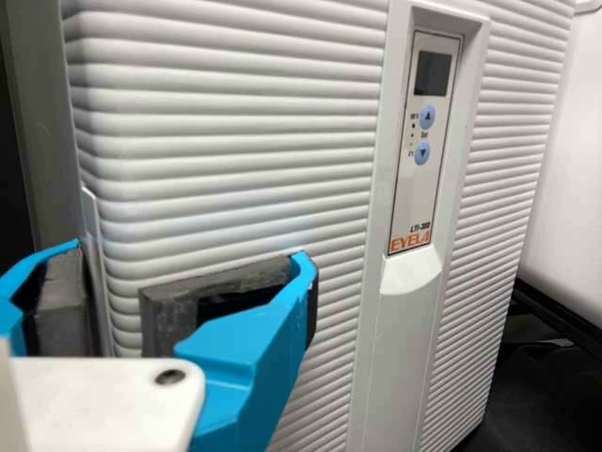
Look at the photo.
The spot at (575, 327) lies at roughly 395 mm from the camera.
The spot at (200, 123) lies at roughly 157 mm from the camera.
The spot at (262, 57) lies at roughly 164 mm from the camera.
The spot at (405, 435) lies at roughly 328 mm from the camera.
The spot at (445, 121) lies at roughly 250 mm from the camera.
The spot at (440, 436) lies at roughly 377 mm from the camera.
